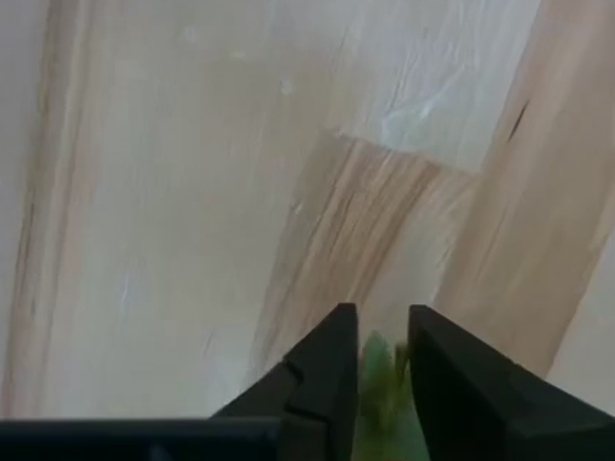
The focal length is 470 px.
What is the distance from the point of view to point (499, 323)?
0.427 feet

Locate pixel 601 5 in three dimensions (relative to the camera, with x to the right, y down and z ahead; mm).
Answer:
(72, -56, 110)

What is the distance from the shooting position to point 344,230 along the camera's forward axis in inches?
4.68

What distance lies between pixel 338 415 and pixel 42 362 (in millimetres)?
93

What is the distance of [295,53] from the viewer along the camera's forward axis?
107mm

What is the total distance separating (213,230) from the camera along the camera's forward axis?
0.381 feet

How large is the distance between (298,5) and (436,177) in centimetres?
5.2

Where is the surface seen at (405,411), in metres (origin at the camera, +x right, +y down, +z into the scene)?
(0.026, 0.047, 0.118)

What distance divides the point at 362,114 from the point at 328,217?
27 mm

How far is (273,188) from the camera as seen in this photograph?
11.5 cm

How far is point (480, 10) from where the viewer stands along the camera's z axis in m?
0.108

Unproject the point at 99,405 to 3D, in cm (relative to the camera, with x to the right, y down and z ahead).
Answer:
(-5.5, 4.6, 12.5)

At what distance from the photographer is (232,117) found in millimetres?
110

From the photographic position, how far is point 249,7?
104 millimetres

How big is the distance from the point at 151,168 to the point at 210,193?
1.4 centimetres

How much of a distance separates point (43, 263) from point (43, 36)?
0.167ft

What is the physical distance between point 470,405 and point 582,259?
0.280ft

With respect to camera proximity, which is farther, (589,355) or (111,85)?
(589,355)

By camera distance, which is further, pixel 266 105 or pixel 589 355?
pixel 589 355

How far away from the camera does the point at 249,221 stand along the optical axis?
0.116 metres
